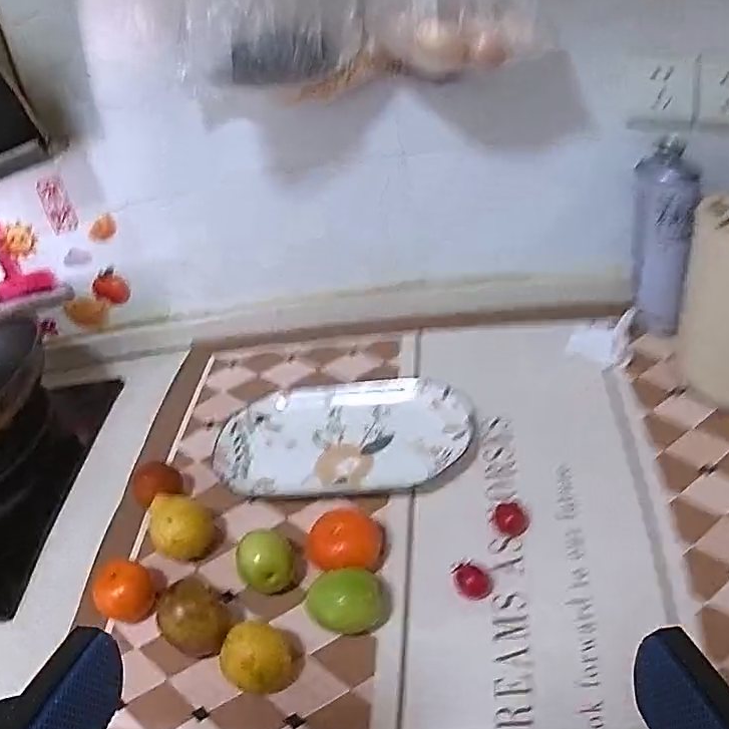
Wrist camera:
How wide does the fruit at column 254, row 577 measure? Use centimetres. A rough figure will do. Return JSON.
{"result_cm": 6}

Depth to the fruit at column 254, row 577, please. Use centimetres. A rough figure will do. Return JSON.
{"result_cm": 52}

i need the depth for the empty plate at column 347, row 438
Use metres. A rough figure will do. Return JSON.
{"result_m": 0.66}

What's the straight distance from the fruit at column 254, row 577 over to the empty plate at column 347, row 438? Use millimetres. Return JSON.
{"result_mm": 200}

